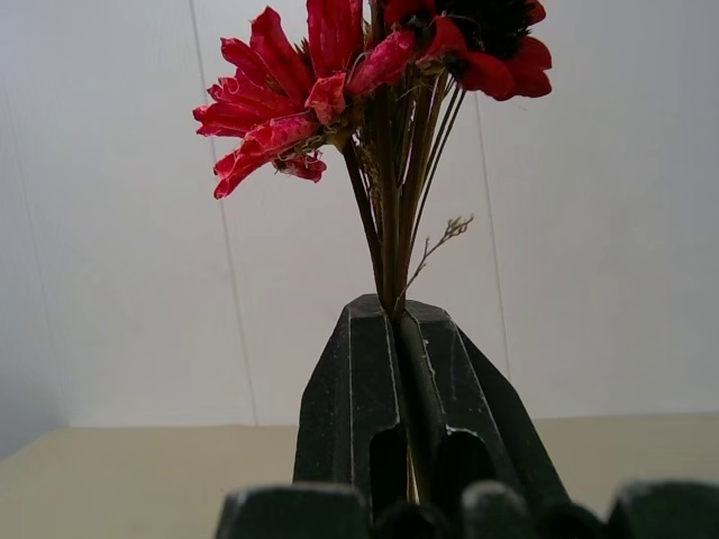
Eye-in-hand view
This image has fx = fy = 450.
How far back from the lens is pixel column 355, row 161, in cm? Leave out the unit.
9.4
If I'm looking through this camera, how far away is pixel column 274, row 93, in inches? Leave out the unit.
3.7
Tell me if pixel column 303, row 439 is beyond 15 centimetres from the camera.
no
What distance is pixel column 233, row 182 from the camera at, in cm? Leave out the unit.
9.6
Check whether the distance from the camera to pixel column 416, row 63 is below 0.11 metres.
yes
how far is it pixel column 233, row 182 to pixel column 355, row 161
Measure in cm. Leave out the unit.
2.7
